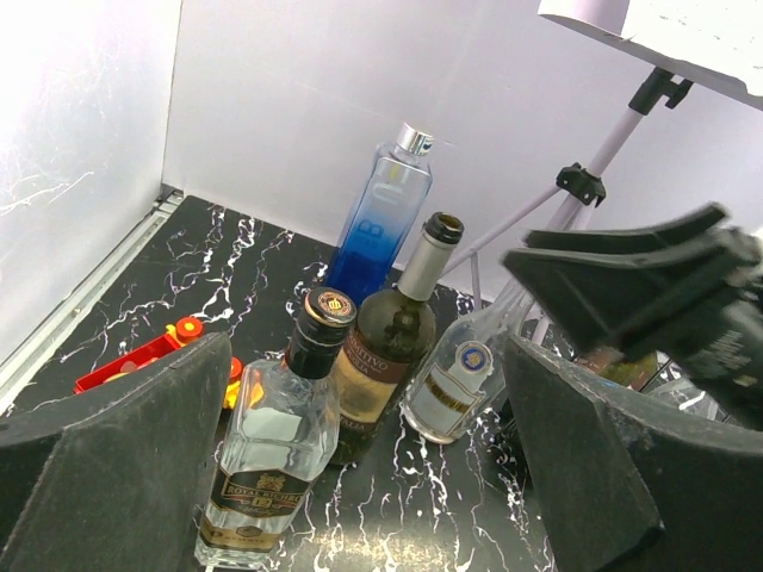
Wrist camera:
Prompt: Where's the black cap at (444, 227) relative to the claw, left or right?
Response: Right.

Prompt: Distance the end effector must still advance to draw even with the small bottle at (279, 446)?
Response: 25 millimeters.

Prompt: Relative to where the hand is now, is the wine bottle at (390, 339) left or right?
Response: Right.

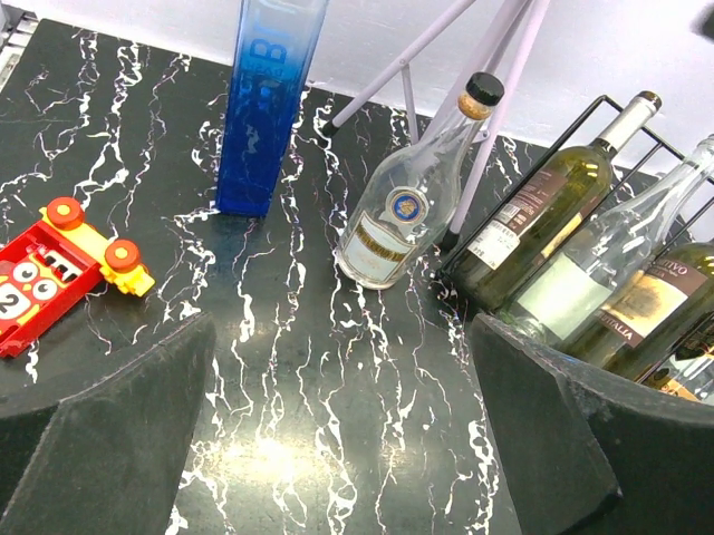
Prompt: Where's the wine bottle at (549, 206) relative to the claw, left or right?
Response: Right.

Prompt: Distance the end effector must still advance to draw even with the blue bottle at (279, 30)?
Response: 266 millimeters.

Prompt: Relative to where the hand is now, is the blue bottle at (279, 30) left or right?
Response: Left.

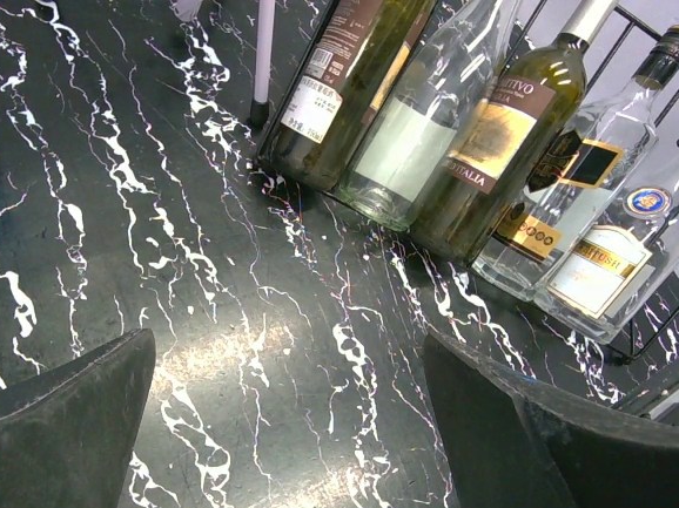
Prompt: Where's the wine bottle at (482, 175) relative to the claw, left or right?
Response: Right.

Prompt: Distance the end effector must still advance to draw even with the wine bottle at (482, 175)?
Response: 268 millimeters.

